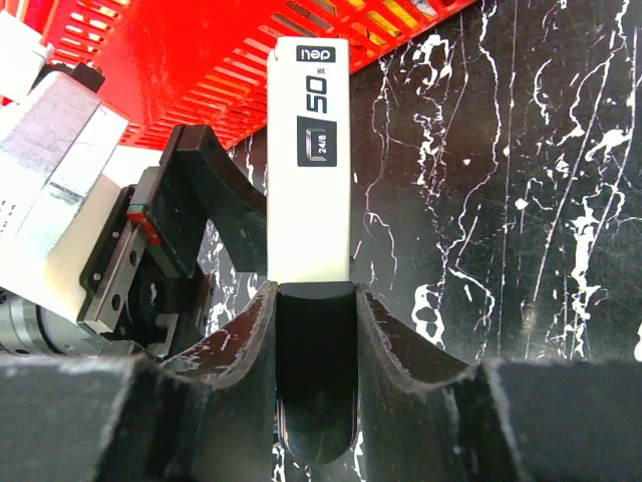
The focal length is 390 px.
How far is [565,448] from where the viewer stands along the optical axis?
30mm

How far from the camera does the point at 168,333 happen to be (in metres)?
0.18

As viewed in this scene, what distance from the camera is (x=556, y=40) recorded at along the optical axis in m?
0.23

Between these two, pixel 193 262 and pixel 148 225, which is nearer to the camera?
pixel 148 225

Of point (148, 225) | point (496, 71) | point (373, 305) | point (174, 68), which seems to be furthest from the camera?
point (174, 68)

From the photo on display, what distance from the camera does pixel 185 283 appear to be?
22.0 cm

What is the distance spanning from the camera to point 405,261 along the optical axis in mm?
297

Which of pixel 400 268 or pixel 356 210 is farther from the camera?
pixel 356 210

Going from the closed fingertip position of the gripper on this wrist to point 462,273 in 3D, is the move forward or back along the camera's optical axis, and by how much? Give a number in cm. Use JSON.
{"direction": "forward", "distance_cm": 11.3}

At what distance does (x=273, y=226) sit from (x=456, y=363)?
76 mm

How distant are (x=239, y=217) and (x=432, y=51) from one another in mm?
204

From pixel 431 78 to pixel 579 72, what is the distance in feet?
0.33

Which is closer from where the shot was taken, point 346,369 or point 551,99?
point 346,369

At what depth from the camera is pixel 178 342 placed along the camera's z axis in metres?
0.18

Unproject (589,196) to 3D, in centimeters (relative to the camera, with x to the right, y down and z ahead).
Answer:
(14.5, -2.7, 21.4)

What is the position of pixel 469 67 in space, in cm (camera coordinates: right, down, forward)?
(10.2, -12.4, 27.4)

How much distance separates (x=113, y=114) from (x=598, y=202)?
0.23 metres

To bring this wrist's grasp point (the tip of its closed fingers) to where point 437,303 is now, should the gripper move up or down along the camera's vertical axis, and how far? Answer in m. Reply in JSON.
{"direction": "down", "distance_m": 0.021}

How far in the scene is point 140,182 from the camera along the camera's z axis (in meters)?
0.17

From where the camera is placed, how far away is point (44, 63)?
4.41 inches

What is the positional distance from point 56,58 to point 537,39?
0.33m

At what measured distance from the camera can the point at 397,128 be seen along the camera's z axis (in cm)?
31.4

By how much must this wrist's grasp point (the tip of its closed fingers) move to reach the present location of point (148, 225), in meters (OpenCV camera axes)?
(-0.071, -0.028, 0.013)

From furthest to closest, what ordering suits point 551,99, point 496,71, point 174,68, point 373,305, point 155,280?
1. point 174,68
2. point 496,71
3. point 551,99
4. point 155,280
5. point 373,305

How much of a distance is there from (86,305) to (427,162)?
0.776 ft

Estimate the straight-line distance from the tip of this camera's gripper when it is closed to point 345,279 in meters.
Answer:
0.02

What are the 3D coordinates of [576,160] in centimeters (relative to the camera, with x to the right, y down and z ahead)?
(14.2, -4.8, 22.0)
